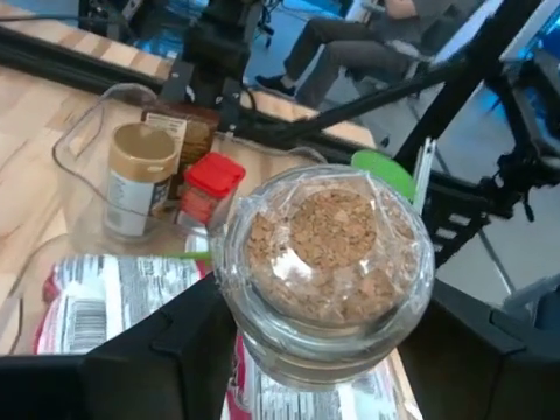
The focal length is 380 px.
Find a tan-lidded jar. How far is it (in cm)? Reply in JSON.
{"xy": [144, 159], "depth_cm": 32.6}
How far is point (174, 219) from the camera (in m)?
0.415
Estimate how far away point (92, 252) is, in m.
0.373
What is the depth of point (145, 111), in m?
0.379
